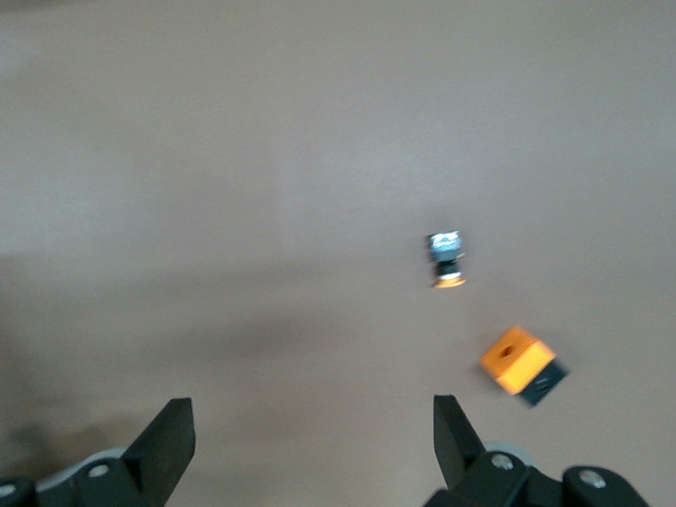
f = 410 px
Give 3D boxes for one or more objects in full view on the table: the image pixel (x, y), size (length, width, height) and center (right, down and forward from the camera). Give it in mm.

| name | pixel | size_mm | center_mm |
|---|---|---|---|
| orange and black block | [525, 367] | [79, 75, 74] | [258, 156, 573] |
| small toy figure | [445, 248] | [77, 44, 24] | [154, 8, 582] |

